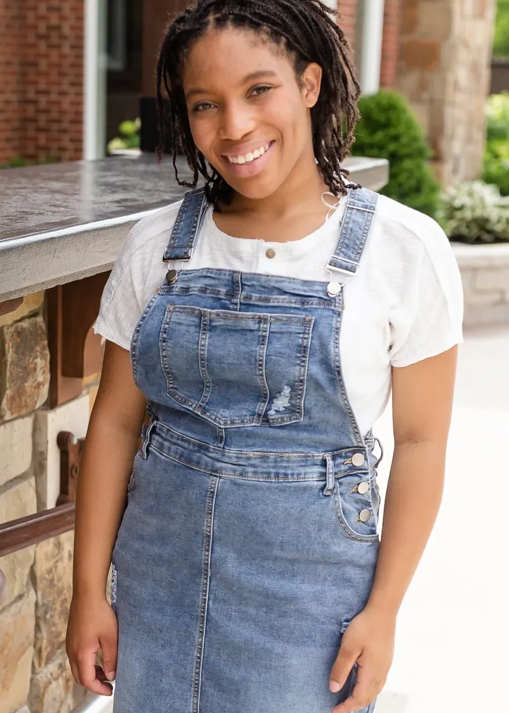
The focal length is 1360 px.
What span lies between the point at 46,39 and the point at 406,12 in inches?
124

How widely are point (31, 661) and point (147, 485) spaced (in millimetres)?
1451

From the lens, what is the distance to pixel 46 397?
3190 mm

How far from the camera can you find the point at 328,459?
1886mm

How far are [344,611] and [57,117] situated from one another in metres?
9.99

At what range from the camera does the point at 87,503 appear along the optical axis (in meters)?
2.05

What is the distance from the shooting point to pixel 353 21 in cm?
1151

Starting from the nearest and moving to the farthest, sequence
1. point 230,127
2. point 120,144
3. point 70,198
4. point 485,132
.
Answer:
point 230,127 < point 70,198 < point 120,144 < point 485,132

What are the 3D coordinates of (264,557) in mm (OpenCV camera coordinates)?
(14, 280, 1885)

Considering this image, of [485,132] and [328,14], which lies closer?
[328,14]

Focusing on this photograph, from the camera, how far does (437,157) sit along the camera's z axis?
1189 centimetres

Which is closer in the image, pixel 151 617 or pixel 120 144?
pixel 151 617

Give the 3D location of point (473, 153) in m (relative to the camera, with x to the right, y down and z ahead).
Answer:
(2.07, -1.92, 13.13)

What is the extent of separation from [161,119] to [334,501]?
2.05 feet

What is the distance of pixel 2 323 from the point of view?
2909 millimetres

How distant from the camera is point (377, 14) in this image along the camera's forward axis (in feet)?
39.0

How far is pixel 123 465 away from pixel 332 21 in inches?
28.2

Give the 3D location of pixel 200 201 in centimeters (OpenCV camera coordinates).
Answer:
(-8, -23, 202)

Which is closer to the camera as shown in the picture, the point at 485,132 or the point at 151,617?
the point at 151,617

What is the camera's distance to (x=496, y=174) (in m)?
12.3

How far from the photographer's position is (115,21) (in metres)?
11.6

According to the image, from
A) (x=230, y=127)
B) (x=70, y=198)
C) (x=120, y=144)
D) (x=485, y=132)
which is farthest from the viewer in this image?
(x=485, y=132)

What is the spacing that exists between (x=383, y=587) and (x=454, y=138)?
1062 cm
